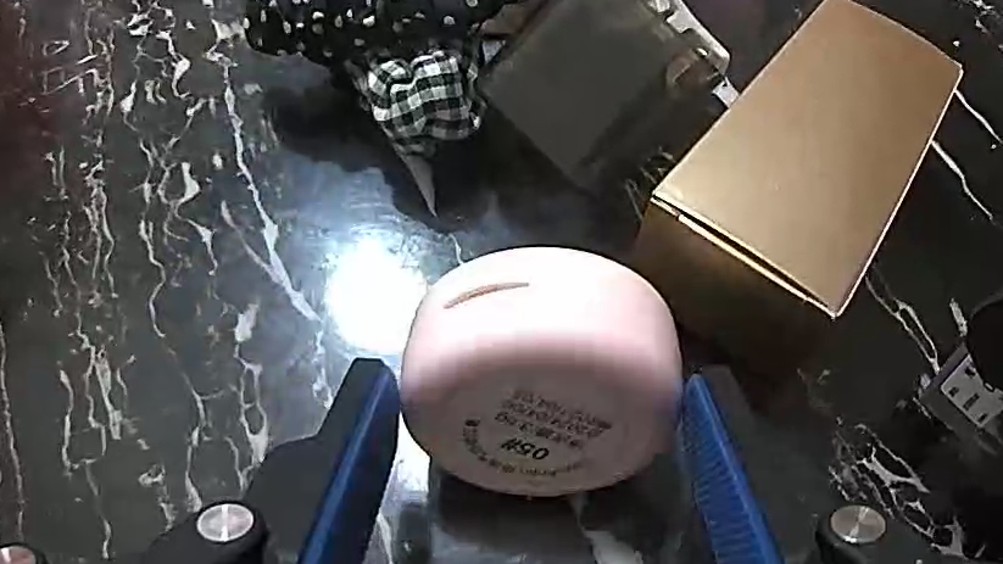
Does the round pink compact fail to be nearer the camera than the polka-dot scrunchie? No.
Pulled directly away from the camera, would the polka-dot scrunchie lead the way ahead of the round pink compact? Yes.
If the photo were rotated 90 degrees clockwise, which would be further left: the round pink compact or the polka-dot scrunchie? The round pink compact.
